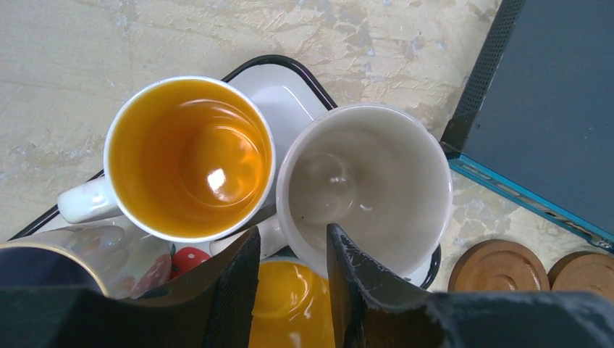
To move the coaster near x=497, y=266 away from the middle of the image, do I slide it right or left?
right
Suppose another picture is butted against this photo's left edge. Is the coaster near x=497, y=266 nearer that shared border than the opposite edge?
no
